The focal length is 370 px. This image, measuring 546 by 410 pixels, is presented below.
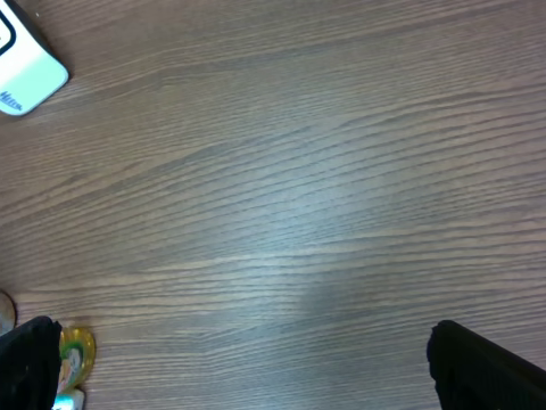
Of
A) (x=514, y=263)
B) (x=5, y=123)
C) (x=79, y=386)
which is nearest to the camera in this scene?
(x=514, y=263)

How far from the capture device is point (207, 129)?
0.401 m

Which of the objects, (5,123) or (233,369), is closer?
(233,369)

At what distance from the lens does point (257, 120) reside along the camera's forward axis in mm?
395

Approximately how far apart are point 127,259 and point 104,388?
0.138 m

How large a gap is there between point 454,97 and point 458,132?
0.037 metres

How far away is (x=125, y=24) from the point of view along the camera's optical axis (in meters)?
0.429

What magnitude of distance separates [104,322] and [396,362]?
11.84 inches

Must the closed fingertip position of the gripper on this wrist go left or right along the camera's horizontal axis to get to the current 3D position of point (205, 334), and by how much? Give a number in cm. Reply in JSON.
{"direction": "left", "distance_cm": 6.4}

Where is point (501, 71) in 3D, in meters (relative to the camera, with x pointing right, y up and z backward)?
(0.225, 0.132, -0.373)

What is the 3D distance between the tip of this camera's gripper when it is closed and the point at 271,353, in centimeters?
29.2

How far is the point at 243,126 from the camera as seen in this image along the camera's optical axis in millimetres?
396

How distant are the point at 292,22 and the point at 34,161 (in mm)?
340

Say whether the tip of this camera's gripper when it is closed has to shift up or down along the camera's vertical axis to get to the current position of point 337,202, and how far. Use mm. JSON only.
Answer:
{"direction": "up", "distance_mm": 37}

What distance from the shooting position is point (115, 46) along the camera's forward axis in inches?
16.82

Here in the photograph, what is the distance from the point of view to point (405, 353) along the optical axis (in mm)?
351

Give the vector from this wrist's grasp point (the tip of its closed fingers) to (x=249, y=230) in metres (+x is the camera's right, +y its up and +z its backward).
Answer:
(-0.019, 0.008, -0.287)

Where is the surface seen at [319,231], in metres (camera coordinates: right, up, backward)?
(0.046, -0.027, -0.374)

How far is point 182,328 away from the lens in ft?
1.239

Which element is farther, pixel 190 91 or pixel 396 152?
pixel 190 91

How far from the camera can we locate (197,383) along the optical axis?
0.369 metres

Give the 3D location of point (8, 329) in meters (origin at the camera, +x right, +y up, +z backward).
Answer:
(-0.290, -0.137, -0.387)

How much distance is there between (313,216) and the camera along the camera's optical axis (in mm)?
376

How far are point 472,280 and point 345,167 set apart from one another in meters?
0.158

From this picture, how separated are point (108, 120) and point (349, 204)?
11.32 inches

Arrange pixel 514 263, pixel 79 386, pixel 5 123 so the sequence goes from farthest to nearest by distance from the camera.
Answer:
pixel 5 123 > pixel 79 386 > pixel 514 263

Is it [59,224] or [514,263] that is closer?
[514,263]
